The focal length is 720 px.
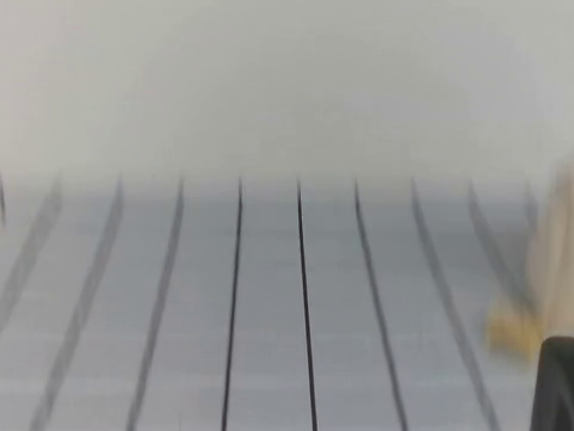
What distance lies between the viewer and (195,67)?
0.586 m

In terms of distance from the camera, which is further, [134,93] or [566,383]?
[134,93]

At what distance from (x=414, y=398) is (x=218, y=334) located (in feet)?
0.421

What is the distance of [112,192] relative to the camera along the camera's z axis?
62.0cm

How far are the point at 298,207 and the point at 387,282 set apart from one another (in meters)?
0.124

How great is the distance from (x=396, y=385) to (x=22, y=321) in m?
0.240

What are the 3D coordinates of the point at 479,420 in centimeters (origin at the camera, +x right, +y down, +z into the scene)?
(10.6, 11.4, 39.9)

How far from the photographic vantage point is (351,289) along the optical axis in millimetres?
504

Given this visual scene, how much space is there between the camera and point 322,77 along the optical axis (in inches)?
23.20

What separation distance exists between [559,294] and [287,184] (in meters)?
0.260

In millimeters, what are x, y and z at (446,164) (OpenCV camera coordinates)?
(141, -45, 630)

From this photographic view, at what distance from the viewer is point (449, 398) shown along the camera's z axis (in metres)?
0.414

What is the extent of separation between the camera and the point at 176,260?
532 mm

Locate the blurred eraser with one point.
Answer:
(514, 328)

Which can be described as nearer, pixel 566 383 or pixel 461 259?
pixel 566 383

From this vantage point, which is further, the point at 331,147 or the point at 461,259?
the point at 331,147

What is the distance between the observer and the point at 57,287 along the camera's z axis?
0.502m

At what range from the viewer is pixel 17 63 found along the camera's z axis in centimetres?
58.4
